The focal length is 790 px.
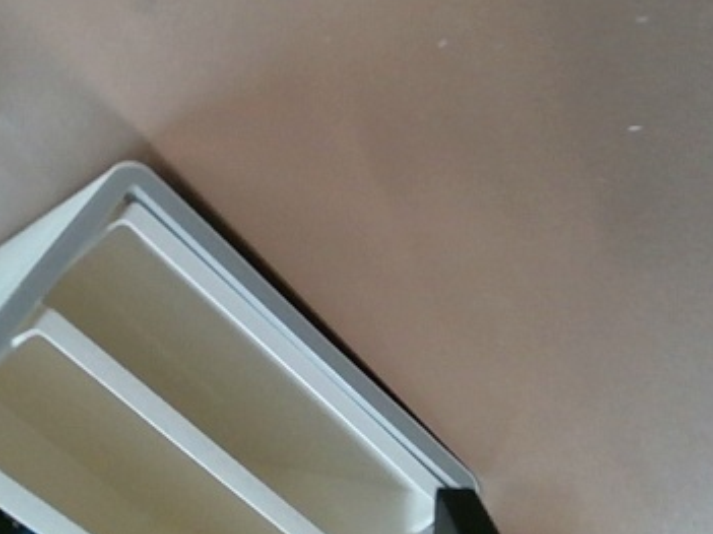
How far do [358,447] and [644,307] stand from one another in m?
0.23

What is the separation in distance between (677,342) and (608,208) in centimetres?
6.6

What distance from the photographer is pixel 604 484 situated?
15.90 inches

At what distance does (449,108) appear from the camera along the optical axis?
10.22 inches

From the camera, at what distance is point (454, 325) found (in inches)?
14.21

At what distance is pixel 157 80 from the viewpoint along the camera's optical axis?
32.4cm

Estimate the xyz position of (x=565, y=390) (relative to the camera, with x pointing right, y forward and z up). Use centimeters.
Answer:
(8.9, 35.7, -5.3)

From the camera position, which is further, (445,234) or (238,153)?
(238,153)

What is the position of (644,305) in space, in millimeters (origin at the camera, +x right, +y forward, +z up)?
(99, 289, -13)

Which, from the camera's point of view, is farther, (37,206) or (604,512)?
(37,206)

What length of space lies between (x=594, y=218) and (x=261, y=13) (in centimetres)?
13.1

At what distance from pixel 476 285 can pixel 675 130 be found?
0.12 meters

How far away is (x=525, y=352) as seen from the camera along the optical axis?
350mm

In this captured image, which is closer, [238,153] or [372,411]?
[238,153]

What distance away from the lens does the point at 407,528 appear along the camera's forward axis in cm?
47.3

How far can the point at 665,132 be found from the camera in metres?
0.23

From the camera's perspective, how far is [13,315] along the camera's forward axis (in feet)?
1.04

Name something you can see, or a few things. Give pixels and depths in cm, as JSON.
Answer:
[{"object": "drawer fronts", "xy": [204, 447], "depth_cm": 37.2}]
